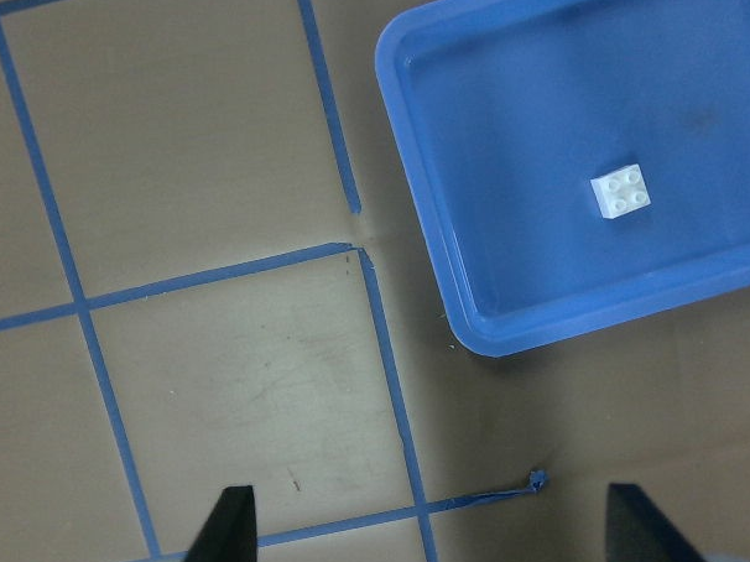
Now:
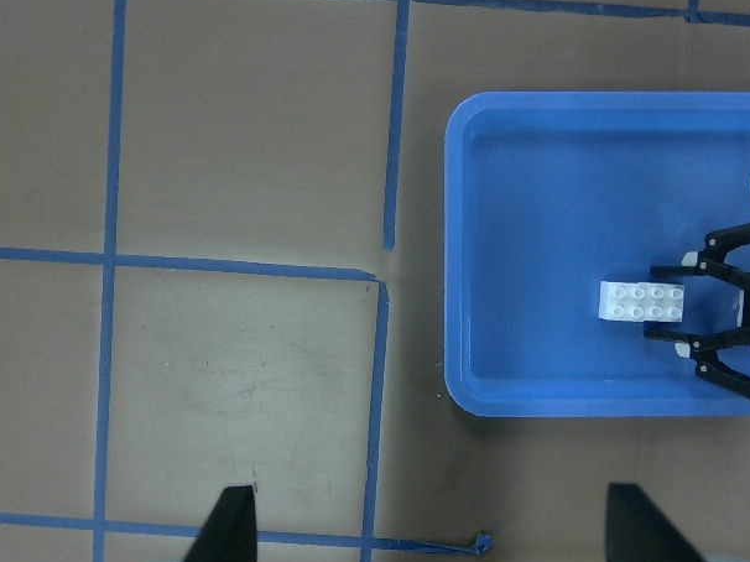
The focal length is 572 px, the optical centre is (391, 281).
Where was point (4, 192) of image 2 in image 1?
out of view
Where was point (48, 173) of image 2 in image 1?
out of view
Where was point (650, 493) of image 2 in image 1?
[699, 383]
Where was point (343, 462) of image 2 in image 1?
[375, 438]
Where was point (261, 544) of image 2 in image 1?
[317, 537]
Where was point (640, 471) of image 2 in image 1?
[682, 364]
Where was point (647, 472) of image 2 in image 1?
[690, 363]
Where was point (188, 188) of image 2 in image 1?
[134, 210]
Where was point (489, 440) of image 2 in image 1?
[516, 376]
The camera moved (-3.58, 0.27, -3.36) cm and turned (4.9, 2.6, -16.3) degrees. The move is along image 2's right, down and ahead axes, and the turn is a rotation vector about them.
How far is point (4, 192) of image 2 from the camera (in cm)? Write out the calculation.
In image 1: out of view, so can't triangulate
Depth by eye ~ 49.4 cm
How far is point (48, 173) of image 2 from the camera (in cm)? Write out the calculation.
In image 1: out of view, so can't triangulate
Depth by eye ~ 49.4 cm
